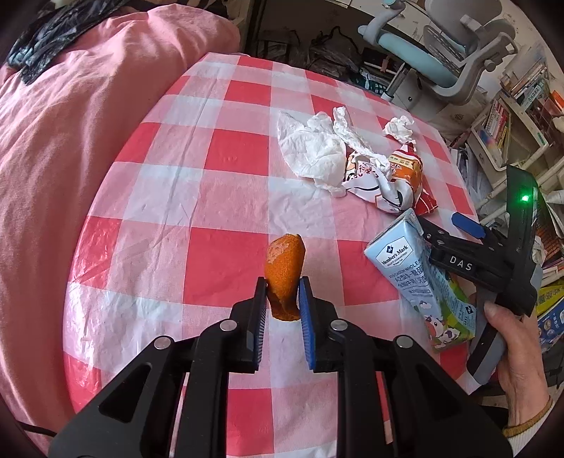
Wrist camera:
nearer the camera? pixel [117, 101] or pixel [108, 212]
The nearer one is pixel [108, 212].

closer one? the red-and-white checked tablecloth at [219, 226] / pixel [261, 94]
The red-and-white checked tablecloth at [219, 226] is the nearer one.

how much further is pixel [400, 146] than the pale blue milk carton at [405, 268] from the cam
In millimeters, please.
About 135 mm.

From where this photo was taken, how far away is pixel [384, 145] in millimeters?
Its depth is about 254 mm.

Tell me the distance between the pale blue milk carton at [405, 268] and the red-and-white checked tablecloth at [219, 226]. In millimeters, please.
Around 136 mm.

